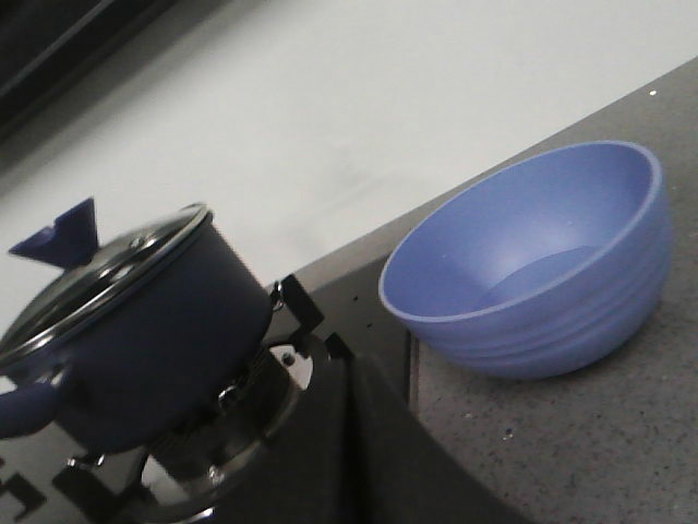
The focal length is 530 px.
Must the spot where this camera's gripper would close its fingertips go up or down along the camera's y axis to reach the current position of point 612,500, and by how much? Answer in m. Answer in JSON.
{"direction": "down", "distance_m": 0.062}

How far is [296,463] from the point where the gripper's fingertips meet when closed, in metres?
0.04

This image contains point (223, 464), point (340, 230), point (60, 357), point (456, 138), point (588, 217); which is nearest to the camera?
point (60, 357)

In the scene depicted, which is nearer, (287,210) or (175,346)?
(175,346)

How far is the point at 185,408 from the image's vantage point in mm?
307

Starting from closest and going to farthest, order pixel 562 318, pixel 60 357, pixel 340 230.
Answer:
pixel 562 318
pixel 60 357
pixel 340 230

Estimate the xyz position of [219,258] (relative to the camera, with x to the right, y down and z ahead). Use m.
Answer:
(-0.084, 0.005, 0.338)

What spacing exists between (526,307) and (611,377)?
0.246 feet

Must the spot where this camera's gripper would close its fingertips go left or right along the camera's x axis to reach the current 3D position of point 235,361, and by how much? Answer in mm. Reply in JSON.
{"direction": "left", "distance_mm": 72}

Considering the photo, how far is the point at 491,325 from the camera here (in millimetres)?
218

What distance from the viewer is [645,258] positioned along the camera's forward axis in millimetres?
211

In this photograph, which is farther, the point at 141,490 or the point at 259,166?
the point at 259,166

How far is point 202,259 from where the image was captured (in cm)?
32.3

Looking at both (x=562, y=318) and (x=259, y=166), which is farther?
(x=259, y=166)

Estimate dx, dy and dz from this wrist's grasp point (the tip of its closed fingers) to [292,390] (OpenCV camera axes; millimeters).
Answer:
(-43, 66, 259)

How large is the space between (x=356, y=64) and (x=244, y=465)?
1.301ft

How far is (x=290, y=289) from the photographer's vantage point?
0.42 meters

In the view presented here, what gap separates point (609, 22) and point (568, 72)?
0.182 feet

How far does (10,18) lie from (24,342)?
37.1 centimetres

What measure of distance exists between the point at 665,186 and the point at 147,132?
0.50 m

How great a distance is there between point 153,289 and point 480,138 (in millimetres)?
396

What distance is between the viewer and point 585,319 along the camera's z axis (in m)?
0.21

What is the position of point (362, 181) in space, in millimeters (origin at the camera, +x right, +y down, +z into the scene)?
(11, -77, 597)

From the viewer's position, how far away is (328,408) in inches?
3.50

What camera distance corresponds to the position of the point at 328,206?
61.1 centimetres

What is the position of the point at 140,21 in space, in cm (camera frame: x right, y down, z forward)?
(-19.5, -20.9, 49.3)

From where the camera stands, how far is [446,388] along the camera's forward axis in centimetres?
30.9
